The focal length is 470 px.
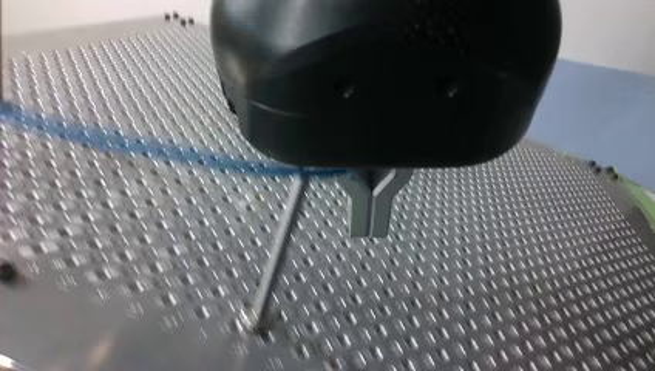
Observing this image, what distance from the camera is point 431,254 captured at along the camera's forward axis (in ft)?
1.277

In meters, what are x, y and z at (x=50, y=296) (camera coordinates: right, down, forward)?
(-0.144, 0.049, 0.240)

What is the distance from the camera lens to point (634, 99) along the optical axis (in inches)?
41.27

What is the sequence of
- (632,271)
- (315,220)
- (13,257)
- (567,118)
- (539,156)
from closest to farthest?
(13,257), (315,220), (632,271), (539,156), (567,118)

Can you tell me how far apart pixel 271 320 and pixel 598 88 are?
1082mm

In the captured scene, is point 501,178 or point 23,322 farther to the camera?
point 501,178

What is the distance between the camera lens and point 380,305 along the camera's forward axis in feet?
1.019

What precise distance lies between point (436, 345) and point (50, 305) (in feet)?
0.710

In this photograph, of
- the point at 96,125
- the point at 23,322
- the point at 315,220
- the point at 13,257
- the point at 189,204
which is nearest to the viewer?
the point at 23,322

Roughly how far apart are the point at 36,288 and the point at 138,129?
0.714ft

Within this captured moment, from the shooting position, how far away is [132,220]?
1.028 ft

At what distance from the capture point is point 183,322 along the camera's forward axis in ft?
0.822

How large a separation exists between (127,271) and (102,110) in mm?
230

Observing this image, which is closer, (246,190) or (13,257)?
(13,257)

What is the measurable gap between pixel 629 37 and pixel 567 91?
0.688ft

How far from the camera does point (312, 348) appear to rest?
0.855ft

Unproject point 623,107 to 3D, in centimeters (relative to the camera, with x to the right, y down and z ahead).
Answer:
(64.1, -20.4, 103.8)

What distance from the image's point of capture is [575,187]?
64.9 centimetres

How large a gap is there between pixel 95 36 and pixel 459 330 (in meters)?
0.582

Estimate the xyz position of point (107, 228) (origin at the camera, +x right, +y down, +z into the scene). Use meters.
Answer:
(-0.143, 0.018, 0.299)

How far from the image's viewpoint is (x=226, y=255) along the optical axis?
30.8cm

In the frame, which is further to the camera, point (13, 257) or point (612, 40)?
point (612, 40)

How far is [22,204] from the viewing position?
11.60 inches
